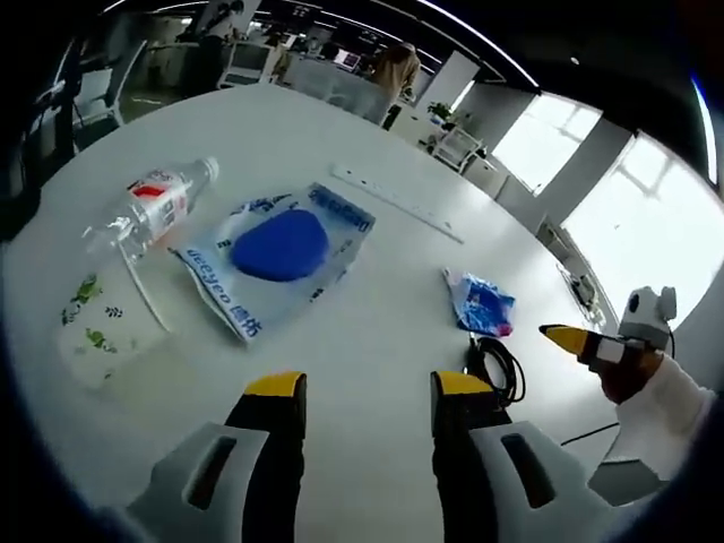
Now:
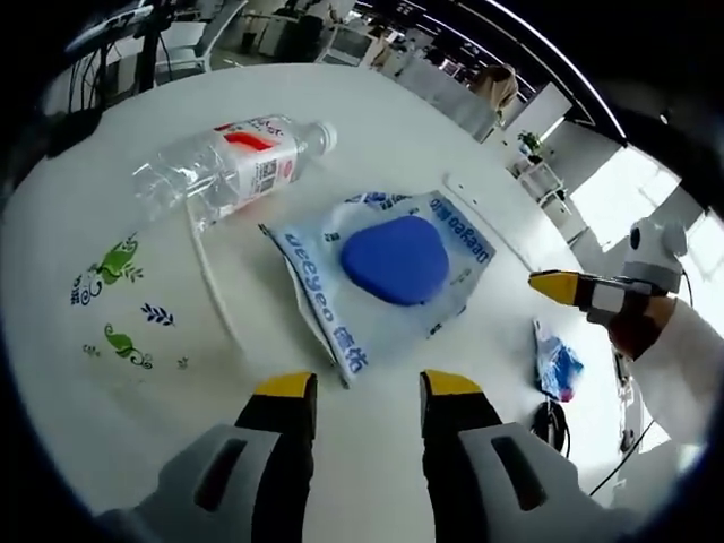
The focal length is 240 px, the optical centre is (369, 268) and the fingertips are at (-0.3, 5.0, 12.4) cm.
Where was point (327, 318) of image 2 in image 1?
[224, 301]
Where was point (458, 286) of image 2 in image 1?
[340, 255]
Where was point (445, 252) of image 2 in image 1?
[323, 231]
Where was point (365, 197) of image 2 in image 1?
[249, 206]
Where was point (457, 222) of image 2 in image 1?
[335, 203]
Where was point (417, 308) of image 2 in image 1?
[301, 280]
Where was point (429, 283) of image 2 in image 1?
[310, 259]
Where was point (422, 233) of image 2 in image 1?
[302, 221]
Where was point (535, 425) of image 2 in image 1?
[469, 363]
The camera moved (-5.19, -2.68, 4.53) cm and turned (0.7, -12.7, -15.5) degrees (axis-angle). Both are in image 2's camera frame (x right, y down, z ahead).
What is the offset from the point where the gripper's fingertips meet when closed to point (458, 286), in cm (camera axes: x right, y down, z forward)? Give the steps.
In image 1: (340, 255)
Lens distortion: too large to triangulate
Estimated depth ≈ 20.7 cm
Right of the camera ≈ 8.1 cm
Down from the camera ≈ 1.7 cm
From the fingertips = (right, down, depth) − fingertips = (8.1, 1.7, 20.7) − (-0.3, 5.0, 12.4) = (8.4, -3.3, 8.3) cm
Between the fingers? no
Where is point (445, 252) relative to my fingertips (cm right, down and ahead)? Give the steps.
In image 1: (323, 231)
Lens distortion: small
With the camera's turn undone = (323, 231) rotated by (-0.7, 12.7, 15.5) degrees = (387, 231)
Disparity in x = 387 − 445 = -58 px
Pixels from centre = 387 − 369 = 18 px
Depth = (focal length × move right − pixels from centre × move ahead) ÷ disparity = (240 × (-5.19) − 18 × 4.53) ÷ (-58) = (-1245.6 − 81.54) ÷ (-58) = -1327.14 ÷ (-58) = 22.9 cm
Right of the camera ≈ 7.5 cm
Down from the camera ≈ -1.6 cm
From the fingertips = (right, down, depth) − fingertips = (7.5, -1.6, 22.9) − (-0.3, 5.0, 12.4) = (7.8, -6.6, 10.5) cm
Between the fingers? no
